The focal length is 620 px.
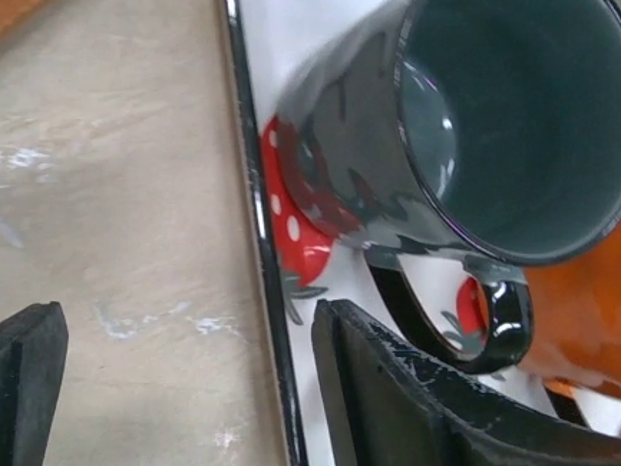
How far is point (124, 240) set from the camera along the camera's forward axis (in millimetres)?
213

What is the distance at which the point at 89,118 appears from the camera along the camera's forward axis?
0.208 meters

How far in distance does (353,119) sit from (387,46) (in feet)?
0.076

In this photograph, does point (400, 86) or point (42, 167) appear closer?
point (400, 86)

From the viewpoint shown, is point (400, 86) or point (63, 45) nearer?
point (400, 86)

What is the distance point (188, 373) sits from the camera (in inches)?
8.76

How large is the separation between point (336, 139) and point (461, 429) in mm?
124

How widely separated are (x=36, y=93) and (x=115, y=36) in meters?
0.035

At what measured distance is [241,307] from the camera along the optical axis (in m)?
0.232

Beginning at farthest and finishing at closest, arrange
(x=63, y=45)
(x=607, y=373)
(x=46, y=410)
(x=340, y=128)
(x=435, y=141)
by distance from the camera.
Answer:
(x=435, y=141)
(x=607, y=373)
(x=63, y=45)
(x=340, y=128)
(x=46, y=410)

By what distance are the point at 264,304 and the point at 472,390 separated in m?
0.141

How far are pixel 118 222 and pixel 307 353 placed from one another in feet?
0.281

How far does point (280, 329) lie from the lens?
0.227 metres

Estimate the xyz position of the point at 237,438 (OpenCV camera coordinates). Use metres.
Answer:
(-0.028, 0.076, 0.230)

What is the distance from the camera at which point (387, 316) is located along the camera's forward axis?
0.256 m

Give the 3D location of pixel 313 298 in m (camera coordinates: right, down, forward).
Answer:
(0.000, 0.025, 0.240)

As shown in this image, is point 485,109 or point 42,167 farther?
point 485,109

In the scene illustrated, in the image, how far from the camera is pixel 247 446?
0.761 ft

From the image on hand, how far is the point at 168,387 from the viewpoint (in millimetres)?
219

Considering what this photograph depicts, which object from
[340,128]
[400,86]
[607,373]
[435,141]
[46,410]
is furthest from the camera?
[435,141]

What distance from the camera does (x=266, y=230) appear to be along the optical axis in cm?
22.7

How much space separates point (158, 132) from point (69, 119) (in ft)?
0.105

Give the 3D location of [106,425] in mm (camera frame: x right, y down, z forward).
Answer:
(-71, 67, 209)
